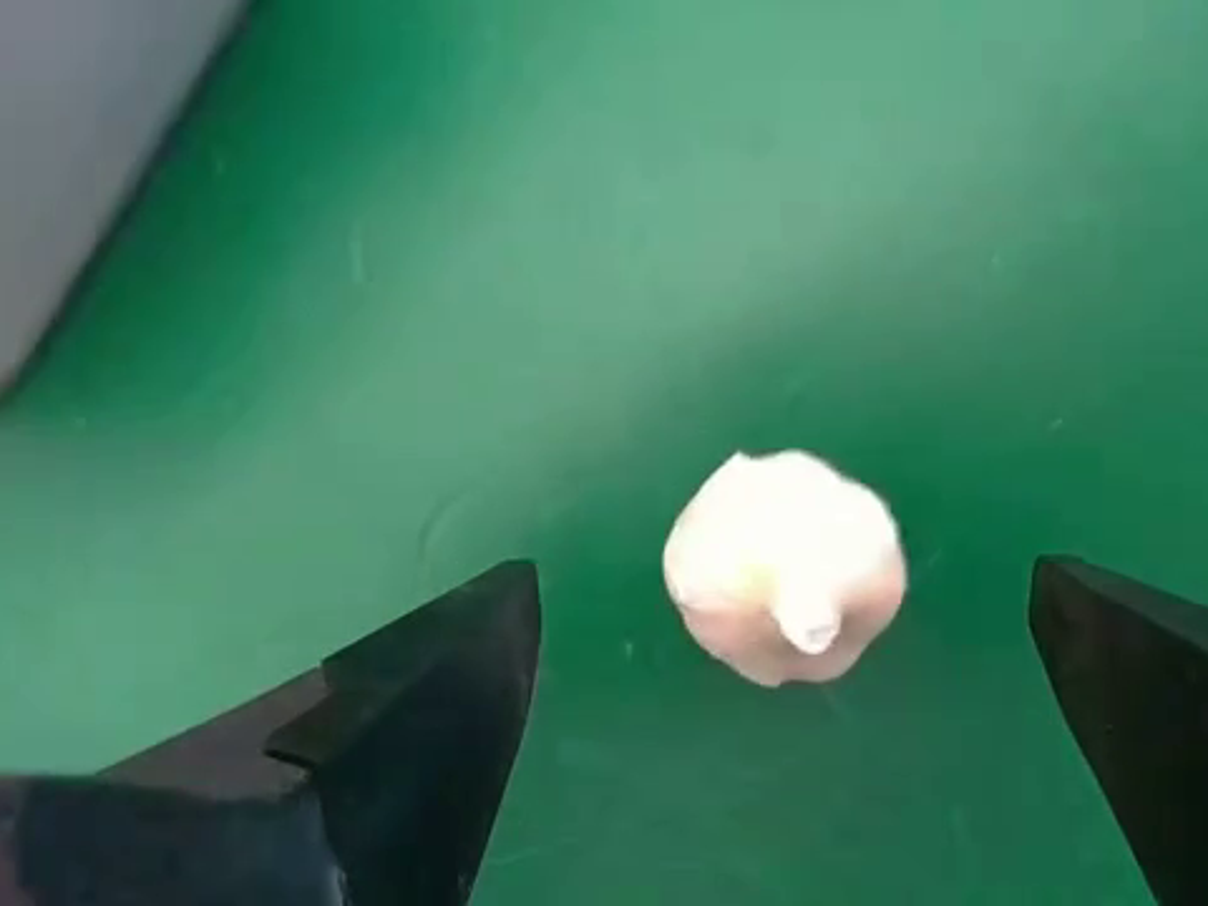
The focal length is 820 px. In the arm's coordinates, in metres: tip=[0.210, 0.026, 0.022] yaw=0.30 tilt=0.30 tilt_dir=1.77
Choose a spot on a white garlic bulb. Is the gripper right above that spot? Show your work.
White garlic bulb: pixel (781, 567)
Going straight down, the gripper lands at: (775, 592)
Offset right in the picture ≈ 0.001 m
Offset up in the picture ≈ 0.003 m
Picture right, in the arm's axes = (cos(yaw), sin(yaw)) = (cos(0.30), sin(0.30)) = (0.955, 0.296)
Picture up, in the arm's axes = (-sin(yaw), cos(yaw)) = (-0.296, 0.955)
Move = offset right · picture right + offset up · picture up = 0.001 · (0.955, 0.296) + 0.003 · (-0.296, 0.955) = (0.000, 0.003) m
Goal = tip + move = (0.210, 0.026) + (0.000, 0.003) = (0.210, 0.029) m
Distance to move = √(0.000² + 0.003²) = 0.003 m
Lined up (within 0.02 m)? 0.003 < 0.02, so yes
